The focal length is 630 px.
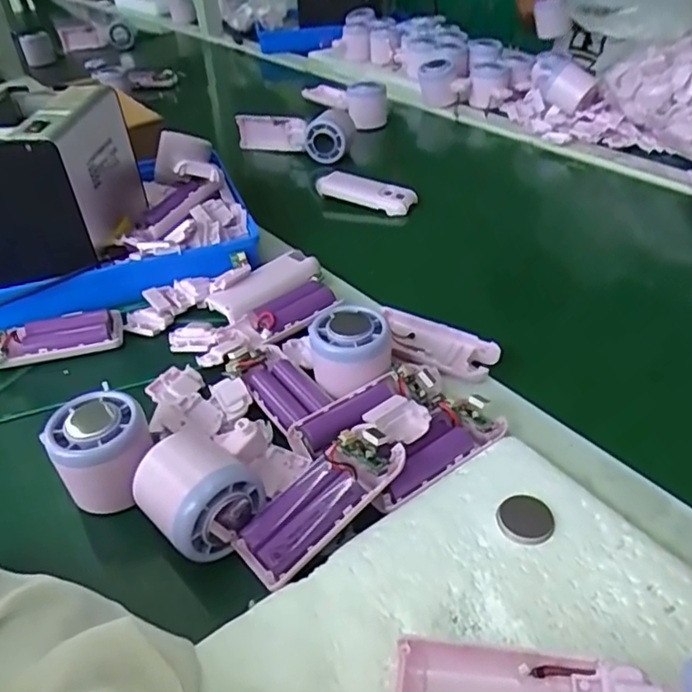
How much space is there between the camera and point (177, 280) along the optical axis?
553 millimetres

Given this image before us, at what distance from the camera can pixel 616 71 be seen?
29.90 inches

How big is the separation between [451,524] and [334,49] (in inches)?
39.10

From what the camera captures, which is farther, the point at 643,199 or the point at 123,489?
the point at 643,199

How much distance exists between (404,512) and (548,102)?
67.9 cm

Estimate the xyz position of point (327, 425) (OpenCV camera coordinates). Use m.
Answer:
(-0.012, 0.050, 0.395)

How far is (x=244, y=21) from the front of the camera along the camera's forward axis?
1.356m

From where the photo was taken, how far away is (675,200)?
0.748 meters

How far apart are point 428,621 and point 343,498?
75 mm

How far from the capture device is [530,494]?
1.177ft

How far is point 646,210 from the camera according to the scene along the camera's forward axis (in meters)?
0.792

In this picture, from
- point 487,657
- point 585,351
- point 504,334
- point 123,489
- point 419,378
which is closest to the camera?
point 487,657

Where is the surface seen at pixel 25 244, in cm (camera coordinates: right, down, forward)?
(-27.9, -8.8, 54.5)

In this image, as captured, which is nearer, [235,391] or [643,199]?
[235,391]

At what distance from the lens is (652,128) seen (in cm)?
74.8

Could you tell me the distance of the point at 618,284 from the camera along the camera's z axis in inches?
33.33

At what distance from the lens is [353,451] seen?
36.4 cm

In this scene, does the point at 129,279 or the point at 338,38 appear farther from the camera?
the point at 338,38

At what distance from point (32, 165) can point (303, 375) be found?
267 mm

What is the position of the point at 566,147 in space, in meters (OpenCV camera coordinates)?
(0.282, -0.253, 0.799)

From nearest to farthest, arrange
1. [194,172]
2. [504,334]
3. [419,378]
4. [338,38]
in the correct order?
[419,378], [194,172], [504,334], [338,38]

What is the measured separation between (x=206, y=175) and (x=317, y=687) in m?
0.450

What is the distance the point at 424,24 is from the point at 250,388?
89.9 centimetres
